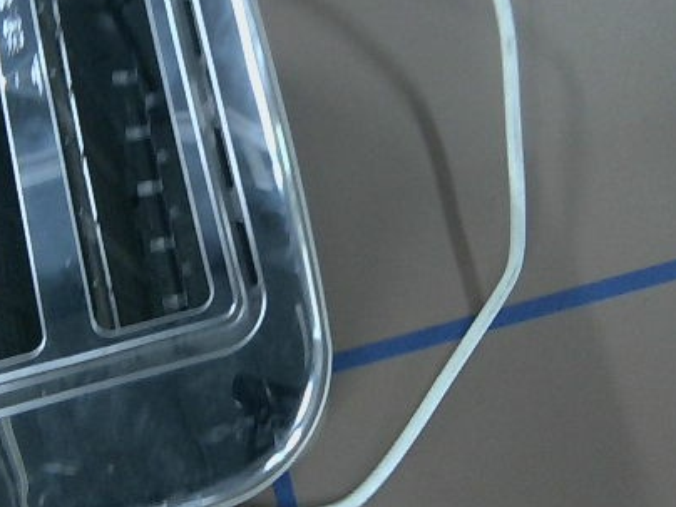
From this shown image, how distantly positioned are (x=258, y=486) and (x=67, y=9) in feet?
0.641

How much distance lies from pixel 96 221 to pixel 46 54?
2.31 inches

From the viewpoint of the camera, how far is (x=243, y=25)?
256 mm

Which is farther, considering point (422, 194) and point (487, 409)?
point (422, 194)

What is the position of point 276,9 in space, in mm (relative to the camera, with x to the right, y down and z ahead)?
(-36, -144, 460)

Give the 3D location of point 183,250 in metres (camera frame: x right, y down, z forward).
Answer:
(-0.068, -0.001, 0.335)

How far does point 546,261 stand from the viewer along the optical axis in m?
0.426

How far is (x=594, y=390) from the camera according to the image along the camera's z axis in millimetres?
411

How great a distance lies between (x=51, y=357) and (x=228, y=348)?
0.054m

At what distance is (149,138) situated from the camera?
343 mm

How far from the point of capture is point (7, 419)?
0.224m

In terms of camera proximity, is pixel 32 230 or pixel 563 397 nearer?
pixel 32 230

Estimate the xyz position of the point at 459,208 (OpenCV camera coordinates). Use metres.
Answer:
(0.066, -0.025, 0.433)

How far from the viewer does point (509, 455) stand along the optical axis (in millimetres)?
403

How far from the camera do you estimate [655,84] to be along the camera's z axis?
0.449m

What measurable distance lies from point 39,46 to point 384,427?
25.3 centimetres

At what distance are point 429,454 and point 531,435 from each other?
0.173 ft

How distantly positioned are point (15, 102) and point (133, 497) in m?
0.132

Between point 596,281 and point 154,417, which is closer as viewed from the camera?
point 154,417

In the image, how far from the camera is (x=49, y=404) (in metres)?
0.224

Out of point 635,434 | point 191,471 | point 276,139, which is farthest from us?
point 635,434

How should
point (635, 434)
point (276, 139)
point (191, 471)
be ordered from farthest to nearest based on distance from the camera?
point (635, 434), point (276, 139), point (191, 471)

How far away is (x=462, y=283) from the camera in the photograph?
424 mm
